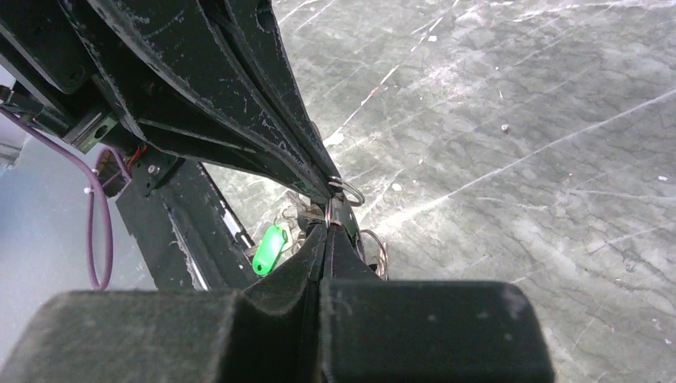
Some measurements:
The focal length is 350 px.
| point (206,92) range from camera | 0.095 metres |
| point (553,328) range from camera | 0.216 metres |
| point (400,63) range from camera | 0.322 metres |
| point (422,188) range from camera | 0.279 metres |
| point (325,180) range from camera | 0.147 metres |
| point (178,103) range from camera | 0.123 metres |
